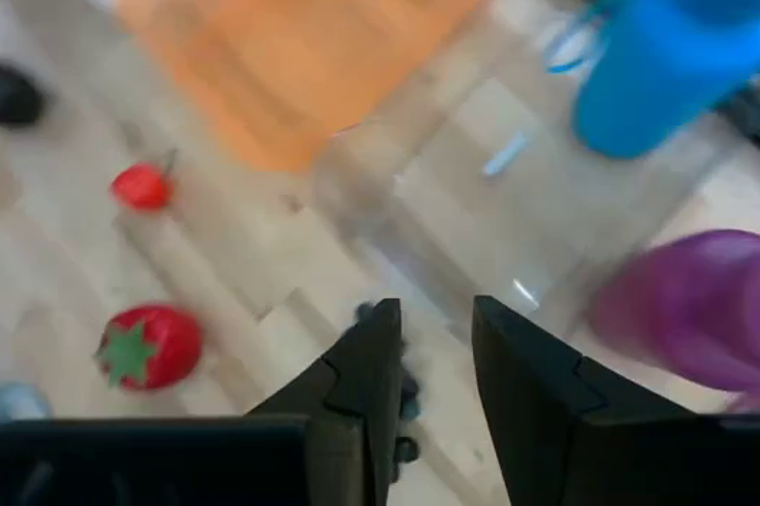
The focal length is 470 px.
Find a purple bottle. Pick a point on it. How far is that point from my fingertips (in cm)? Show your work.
Where the fingertips would meet: pixel (447, 323), depth ≈ 10.9 cm
Purple bottle: pixel (728, 312), depth ≈ 17.0 cm
Forward = object depth - fingertip depth = 17.0 - 10.9 = 6.1 cm
Right of the fingertips ≈ 10.9 cm
Down from the fingertips ≈ 0.7 cm
Distance = sqrt(forward^2 + right^2 + down^2) = sqrt(6.1^2 + 10.9^2 + 0.7^2) = 12.5 cm
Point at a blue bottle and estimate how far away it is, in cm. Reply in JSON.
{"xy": [671, 52], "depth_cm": 21.5}
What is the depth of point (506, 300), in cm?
34.4
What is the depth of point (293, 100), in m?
0.390
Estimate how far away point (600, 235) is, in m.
0.341
